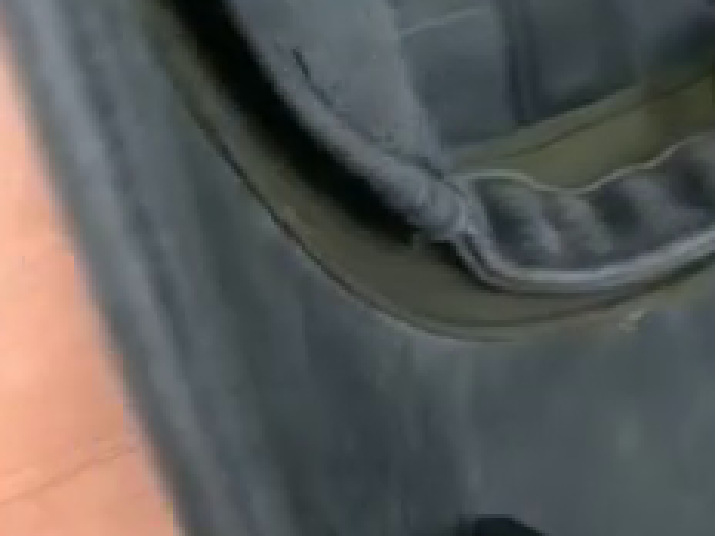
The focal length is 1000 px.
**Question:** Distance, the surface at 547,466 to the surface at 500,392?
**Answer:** 1.2 centimetres

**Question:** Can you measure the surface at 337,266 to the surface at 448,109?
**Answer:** 2.9 centimetres

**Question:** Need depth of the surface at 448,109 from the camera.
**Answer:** 12.2 centimetres

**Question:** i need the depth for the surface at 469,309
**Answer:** 11.7 centimetres

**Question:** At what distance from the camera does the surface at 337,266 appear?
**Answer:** 10.4 centimetres

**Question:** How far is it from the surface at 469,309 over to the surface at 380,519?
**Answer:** 3.2 centimetres

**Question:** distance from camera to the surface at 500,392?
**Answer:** 12.1 centimetres

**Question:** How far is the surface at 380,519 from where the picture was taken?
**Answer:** 9.5 centimetres

